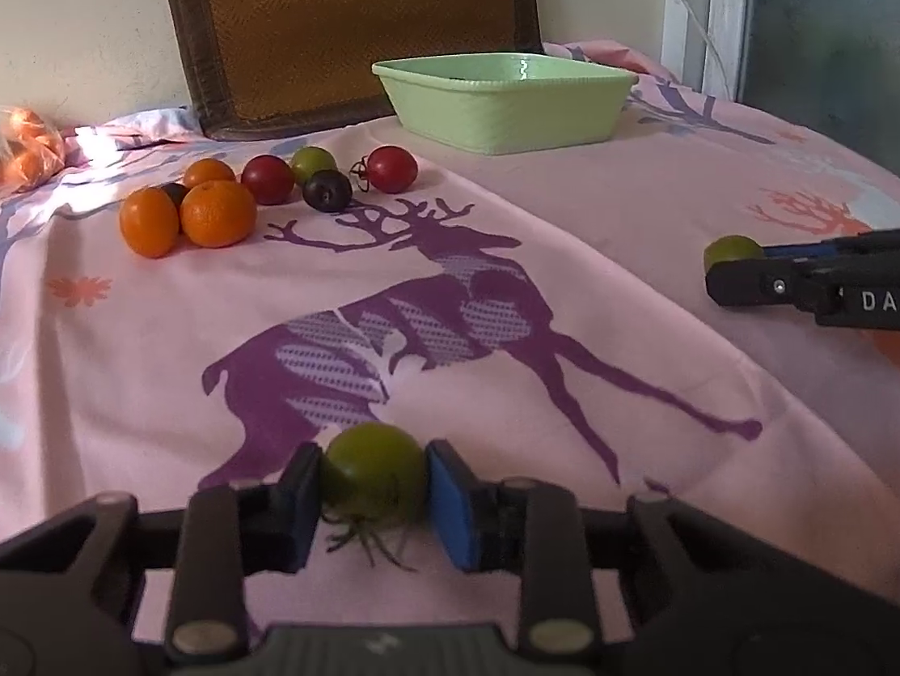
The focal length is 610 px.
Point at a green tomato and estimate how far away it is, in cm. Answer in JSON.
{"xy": [374, 466], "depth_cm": 13.5}
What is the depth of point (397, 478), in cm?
13.6
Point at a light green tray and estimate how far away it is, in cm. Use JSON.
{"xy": [487, 101], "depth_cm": 35.9}
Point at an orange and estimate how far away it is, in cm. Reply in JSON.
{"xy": [217, 214], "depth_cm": 27.3}
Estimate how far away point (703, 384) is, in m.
0.187
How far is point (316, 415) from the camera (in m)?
0.185
